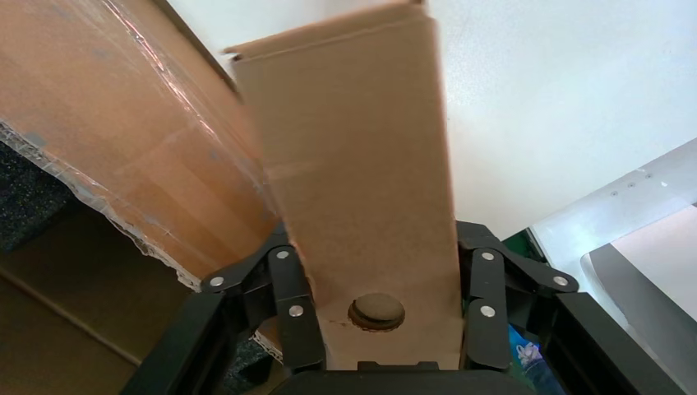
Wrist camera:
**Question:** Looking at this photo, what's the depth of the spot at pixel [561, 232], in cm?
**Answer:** Estimated at 78.0 cm.

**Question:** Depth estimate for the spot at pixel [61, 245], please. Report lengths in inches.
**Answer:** I'd say 14.6 in.

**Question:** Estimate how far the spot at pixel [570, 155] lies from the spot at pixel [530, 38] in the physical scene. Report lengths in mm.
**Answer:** That's roughly 125 mm.

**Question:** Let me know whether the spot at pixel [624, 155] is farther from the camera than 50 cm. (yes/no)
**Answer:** no

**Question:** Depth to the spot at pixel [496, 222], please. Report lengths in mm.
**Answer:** It's about 396 mm away.

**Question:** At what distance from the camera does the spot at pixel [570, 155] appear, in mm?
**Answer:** Close to 354 mm.

